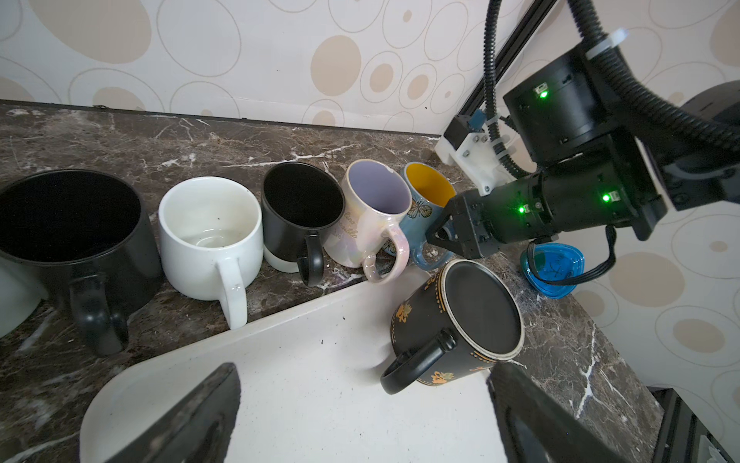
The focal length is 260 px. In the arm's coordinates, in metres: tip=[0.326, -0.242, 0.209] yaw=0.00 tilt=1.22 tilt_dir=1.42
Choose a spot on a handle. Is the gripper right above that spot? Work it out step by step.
Handle: at (416, 357)
Where the gripper would land: (279, 440)
Error right in the image ~ 0.101 m
Error up in the image ~ 0.054 m
Image right, in the arm's axes = (cos(yaw), sin(yaw)) = (cos(0.00), sin(0.00)) = (1.000, 0.000)
Image up, in the arm's axes = (-sin(yaw), cos(yaw)) = (0.000, 1.000)
Move = error right * image right + error up * image up = 0.101 * (1.000, 0.000) + 0.054 * (0.000, 1.000) = (0.101, 0.054) m
Target = tip + move = (0.326, -0.242) + (0.101, 0.054) = (0.427, -0.188) m
Length of the move = sqrt(0.101**2 + 0.054**2) = 0.115 m
Lined up (within 0.02 m)? 0.115 >= 0.02, so no
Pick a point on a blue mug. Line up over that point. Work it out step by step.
Blue mug: at (424, 209)
Where the gripper would land: (279, 440)
Error right in the image ~ 0.119 m
Error up in the image ~ 0.217 m
Image right, in the arm's axes = (cos(yaw), sin(yaw)) = (cos(0.00), sin(0.00)) = (1.000, 0.000)
Image up, in the arm's axes = (-sin(yaw), cos(yaw)) = (0.000, 1.000)
Move = error right * image right + error up * image up = 0.119 * (1.000, 0.000) + 0.217 * (0.000, 1.000) = (0.119, 0.217) m
Target = tip + move = (0.326, -0.242) + (0.119, 0.217) = (0.445, -0.025) m
Length of the move = sqrt(0.119**2 + 0.217**2) = 0.247 m
Lined up before the move (within 0.02 m)? 0.247 >= 0.02, so no
